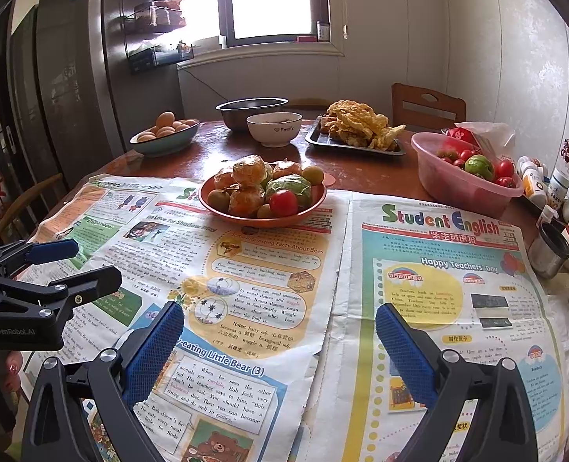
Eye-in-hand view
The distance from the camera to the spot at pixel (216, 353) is 6.0 in.
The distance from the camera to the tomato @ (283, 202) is 9.2 in.
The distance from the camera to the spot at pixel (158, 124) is 19.8 in.
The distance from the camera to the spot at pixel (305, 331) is 6.6 in.
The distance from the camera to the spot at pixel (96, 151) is 28.3 in.
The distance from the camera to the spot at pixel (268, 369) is 5.6 in.
